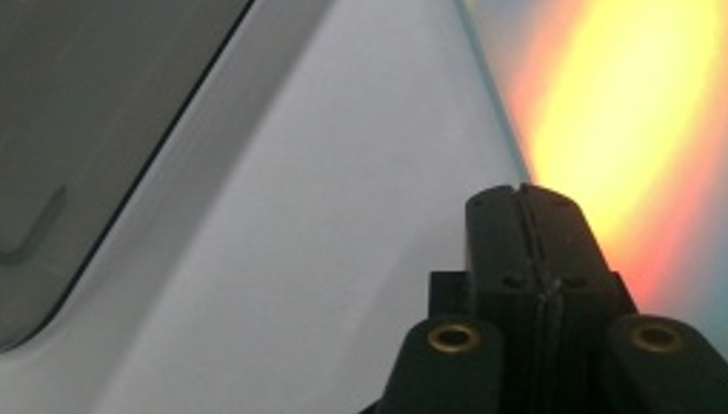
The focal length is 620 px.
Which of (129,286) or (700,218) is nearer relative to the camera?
(700,218)

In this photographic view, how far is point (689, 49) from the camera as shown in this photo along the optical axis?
114mm

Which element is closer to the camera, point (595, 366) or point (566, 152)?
point (595, 366)

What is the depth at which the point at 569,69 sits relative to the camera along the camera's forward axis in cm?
12.3

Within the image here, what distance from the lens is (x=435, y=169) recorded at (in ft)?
0.416

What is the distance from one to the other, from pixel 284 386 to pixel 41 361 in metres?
0.061

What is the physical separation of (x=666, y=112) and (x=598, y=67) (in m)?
0.017

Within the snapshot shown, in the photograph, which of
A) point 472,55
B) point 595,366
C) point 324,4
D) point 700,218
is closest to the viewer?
point 595,366

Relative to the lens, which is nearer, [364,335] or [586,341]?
[586,341]

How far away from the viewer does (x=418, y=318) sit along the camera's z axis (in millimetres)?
118

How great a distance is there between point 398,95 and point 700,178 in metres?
0.065

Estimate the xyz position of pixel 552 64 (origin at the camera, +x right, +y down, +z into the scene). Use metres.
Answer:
(0.039, -0.030, 0.125)

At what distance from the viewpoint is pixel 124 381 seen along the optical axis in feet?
0.453

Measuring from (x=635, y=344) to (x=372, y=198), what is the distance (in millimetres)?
75

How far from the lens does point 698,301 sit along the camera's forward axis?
100mm

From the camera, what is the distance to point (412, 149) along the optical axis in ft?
0.428

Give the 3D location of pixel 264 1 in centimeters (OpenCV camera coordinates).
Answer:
(-2.4, -5.2, 16.0)

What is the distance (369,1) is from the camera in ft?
0.484

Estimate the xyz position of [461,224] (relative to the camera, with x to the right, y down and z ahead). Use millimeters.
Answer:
(19, 3, 121)

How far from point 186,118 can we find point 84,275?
0.043 metres

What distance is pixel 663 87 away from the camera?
0.374 ft

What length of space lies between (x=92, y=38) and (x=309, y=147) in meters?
0.078

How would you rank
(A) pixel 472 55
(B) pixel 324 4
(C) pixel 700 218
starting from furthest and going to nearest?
1. (B) pixel 324 4
2. (A) pixel 472 55
3. (C) pixel 700 218
